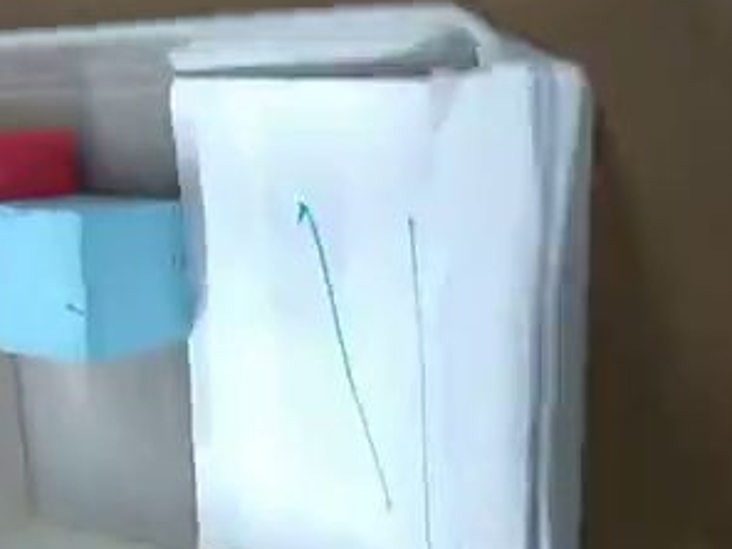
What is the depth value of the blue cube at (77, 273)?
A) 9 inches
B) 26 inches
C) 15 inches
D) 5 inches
C

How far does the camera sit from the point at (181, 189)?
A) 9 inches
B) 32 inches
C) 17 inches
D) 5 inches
C

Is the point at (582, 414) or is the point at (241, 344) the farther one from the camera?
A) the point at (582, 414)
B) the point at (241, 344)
B

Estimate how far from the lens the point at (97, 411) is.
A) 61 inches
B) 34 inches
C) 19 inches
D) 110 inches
C

